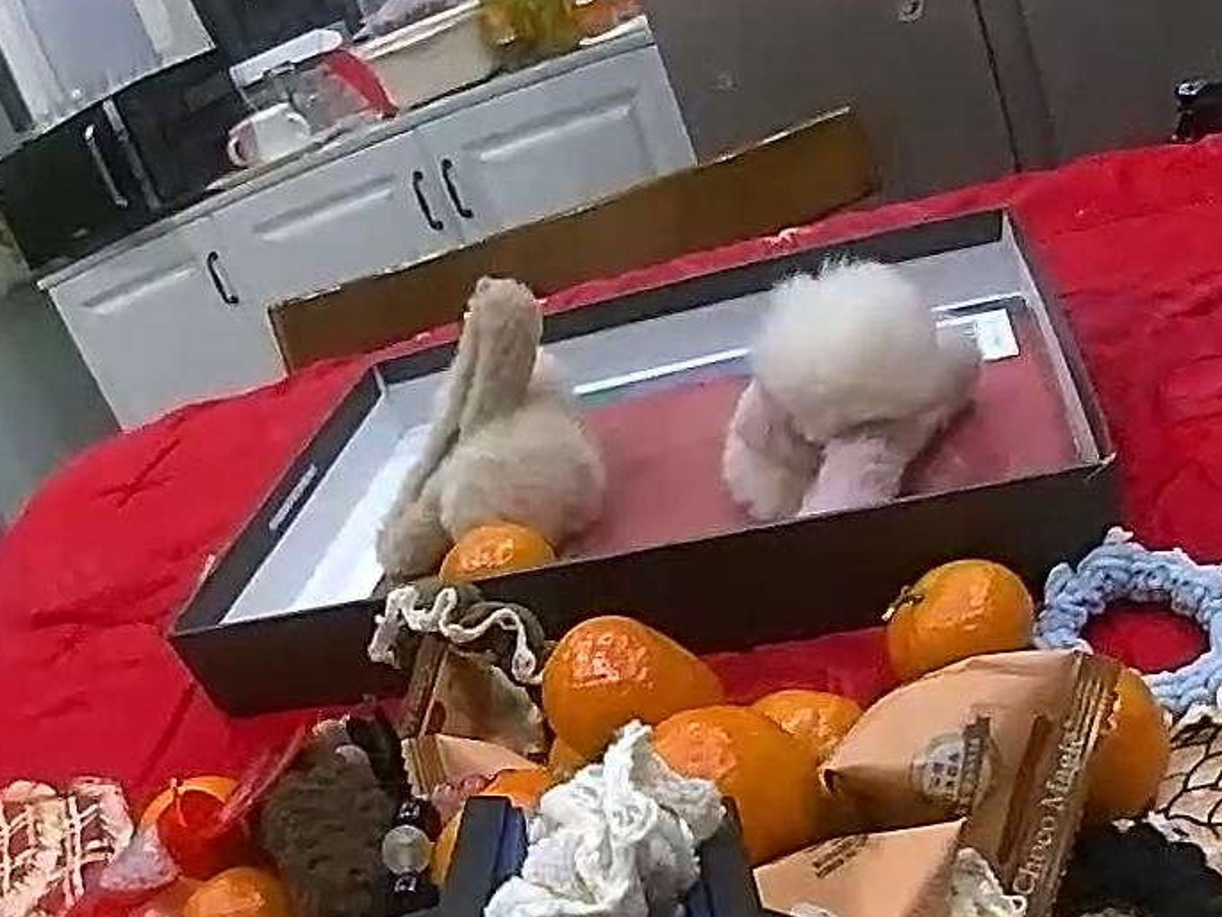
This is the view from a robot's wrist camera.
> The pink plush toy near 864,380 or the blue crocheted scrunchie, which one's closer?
The blue crocheted scrunchie.
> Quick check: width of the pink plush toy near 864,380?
56 mm.
